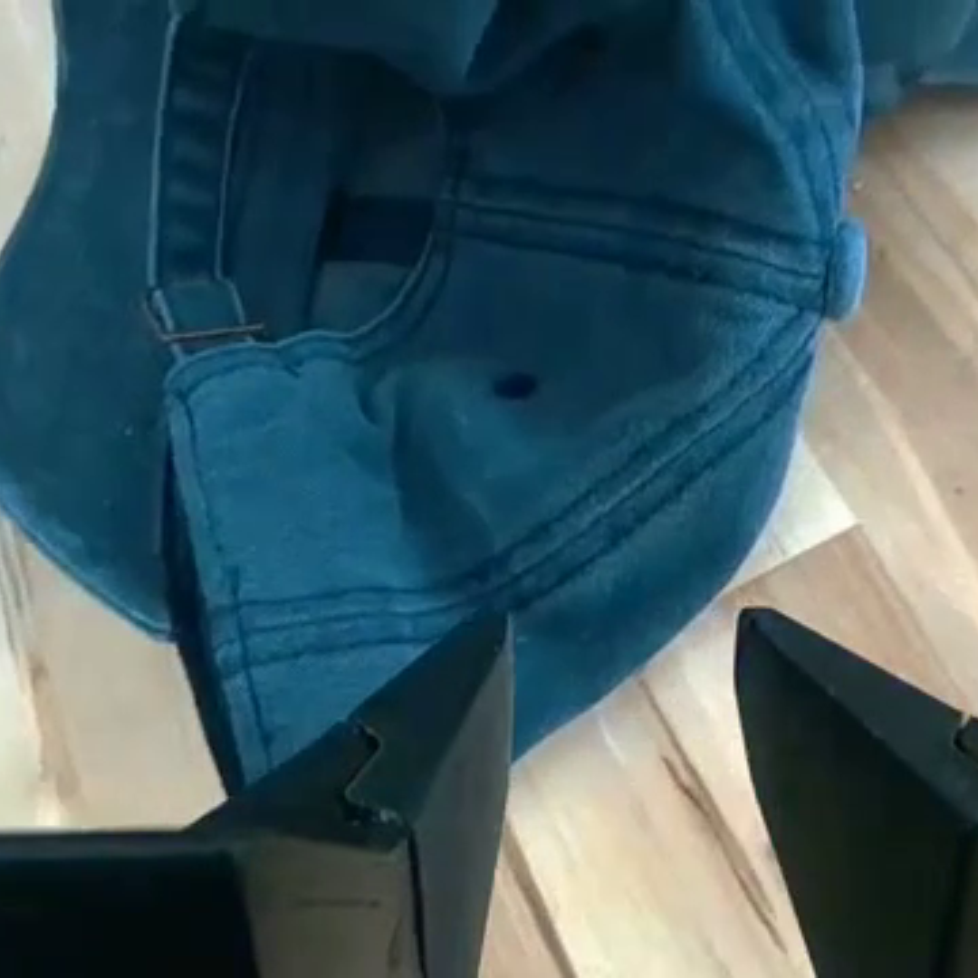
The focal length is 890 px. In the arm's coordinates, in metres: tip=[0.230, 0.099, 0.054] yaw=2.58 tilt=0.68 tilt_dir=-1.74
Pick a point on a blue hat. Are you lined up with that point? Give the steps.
Blue hat: at (433, 259)
Going straight down, the gripper lands at: (705, 672)
Error right in the image ≈ -0.045 m
Error up in the image ≈ 0.077 m
Image right, in the arm's axes = (cos(yaw), sin(yaw)) = (cos(2.58), sin(2.58)) = (-0.846, 0.533)
Image up, in the arm's axes = (-sin(yaw), cos(yaw)) = (-0.533, -0.846)
Move = error right · image right + error up · image up = -0.045 · (-0.846, 0.533) + 0.077 · (-0.533, -0.846) = (-0.003, -0.089) m
Target = tip + move = (0.230, 0.099) + (-0.003, -0.089) = (0.227, 0.010) m
Length of the move = √((-0.003)² + (-0.089)²) = 0.089 m
Lined up (within 0.02 m)? 0.089 ≥ 0.02, so no
